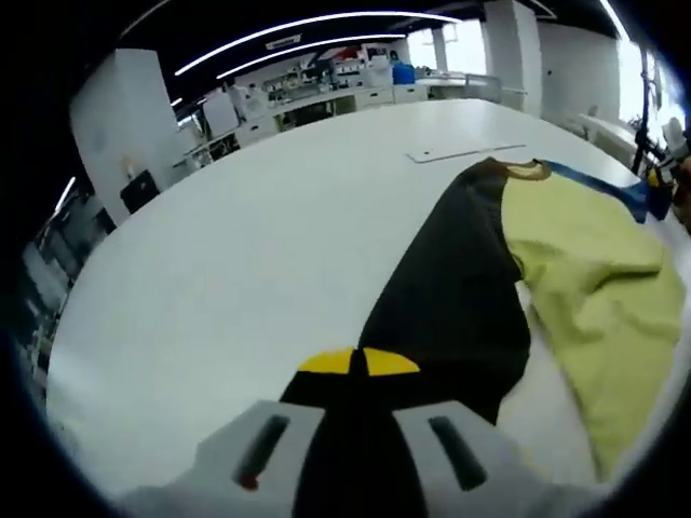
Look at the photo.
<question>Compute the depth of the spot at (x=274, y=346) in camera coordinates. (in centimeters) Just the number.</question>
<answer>16.2</answer>
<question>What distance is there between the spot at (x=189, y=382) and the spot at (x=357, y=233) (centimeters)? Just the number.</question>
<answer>22.9</answer>
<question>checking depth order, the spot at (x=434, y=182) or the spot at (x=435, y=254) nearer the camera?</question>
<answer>spot at (x=435, y=254)</answer>
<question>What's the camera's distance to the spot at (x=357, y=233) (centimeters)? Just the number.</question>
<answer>24.0</answer>
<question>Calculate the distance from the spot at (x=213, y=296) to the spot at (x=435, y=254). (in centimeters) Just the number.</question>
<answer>23.1</answer>
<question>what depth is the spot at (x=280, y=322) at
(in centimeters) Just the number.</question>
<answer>17.9</answer>
